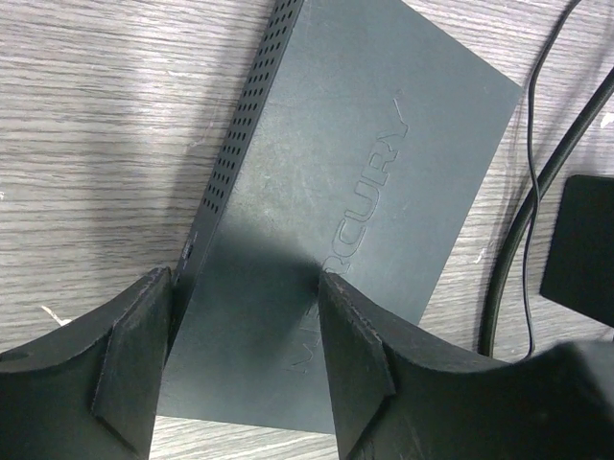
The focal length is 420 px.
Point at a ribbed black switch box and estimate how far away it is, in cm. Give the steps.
Pixel: (600, 278)
Edge pixels: (599, 176), (599, 320)
Apparent size = 320 - 176 = 144 px
Actual size ~ 7.2 cm
Depth = focal length * actual size / apparent size = 420 * 7.2 / 144 = 21.0 cm
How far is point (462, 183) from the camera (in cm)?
16.1
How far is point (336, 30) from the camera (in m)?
0.129
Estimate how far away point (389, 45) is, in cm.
13.7
